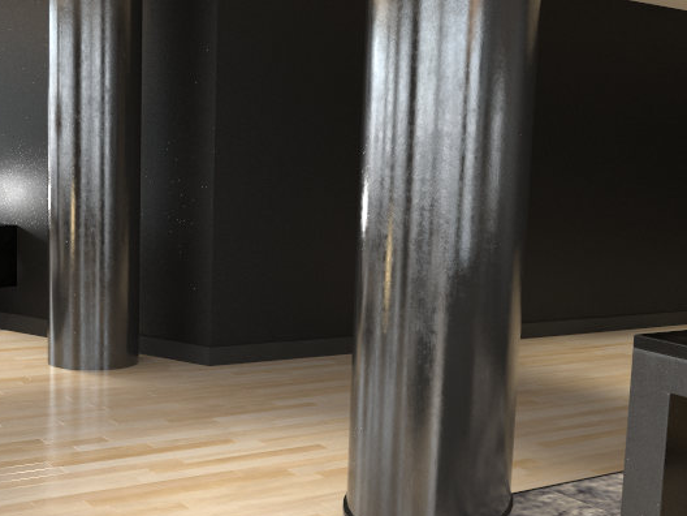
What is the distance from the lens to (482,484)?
377cm

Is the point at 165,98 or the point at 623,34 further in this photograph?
the point at 623,34

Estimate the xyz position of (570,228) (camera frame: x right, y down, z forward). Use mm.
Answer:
(1837, -240, 9198)

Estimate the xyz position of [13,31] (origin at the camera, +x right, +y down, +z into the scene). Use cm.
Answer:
(-226, -155, 835)

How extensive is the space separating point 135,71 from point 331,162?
1.41 meters

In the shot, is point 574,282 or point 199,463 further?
point 574,282

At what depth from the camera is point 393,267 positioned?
3650 mm

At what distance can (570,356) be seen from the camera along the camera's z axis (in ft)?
27.3

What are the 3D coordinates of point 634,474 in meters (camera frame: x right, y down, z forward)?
(0.71, 0.53, 2.72)

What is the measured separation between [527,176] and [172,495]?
81.2 inches

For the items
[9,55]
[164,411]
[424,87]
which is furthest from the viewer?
[9,55]

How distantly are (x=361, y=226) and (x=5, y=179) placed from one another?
528 centimetres

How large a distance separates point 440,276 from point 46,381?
3.96 metres

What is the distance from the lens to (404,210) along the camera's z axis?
11.9 feet

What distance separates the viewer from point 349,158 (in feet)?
26.1

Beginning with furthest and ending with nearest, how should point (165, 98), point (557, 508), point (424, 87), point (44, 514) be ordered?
1. point (165, 98)
2. point (44, 514)
3. point (557, 508)
4. point (424, 87)

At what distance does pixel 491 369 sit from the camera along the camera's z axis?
374cm

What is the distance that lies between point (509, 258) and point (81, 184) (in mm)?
4020

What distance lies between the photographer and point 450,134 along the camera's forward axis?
3556 millimetres

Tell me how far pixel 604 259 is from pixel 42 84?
4.55 m

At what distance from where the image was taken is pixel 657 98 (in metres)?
9.59

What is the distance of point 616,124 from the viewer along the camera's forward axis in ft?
30.7

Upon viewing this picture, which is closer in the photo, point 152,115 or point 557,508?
point 557,508
